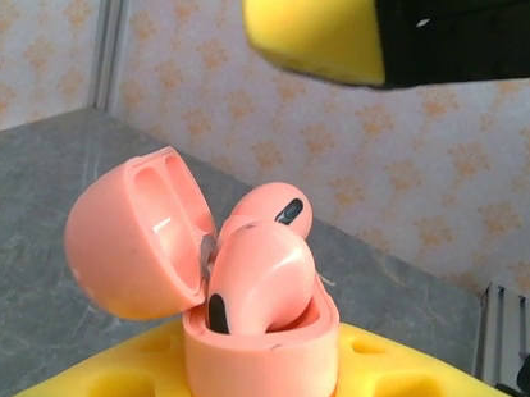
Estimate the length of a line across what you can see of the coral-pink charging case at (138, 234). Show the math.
Real size: about 2.0 cm
Edge pixels: (108, 173), (177, 313)
Size in the image = sqrt((177 - 108)^2 + (313 - 173)^2) = 156 px
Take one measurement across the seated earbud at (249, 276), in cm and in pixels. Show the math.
Real size: about 1.5 cm
Edge pixels: (211, 276), (315, 276)
Size in the image = 315 - 211 = 104 px
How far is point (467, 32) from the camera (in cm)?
17.6
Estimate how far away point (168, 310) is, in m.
0.064
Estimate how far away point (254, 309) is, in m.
0.065
